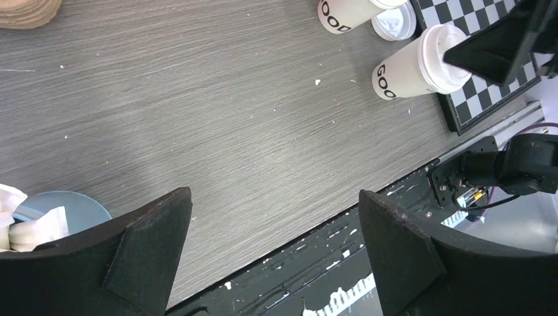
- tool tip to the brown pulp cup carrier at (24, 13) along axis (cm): 15.9
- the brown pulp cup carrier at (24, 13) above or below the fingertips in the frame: above
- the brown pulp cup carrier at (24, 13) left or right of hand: left
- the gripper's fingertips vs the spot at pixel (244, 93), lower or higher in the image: lower
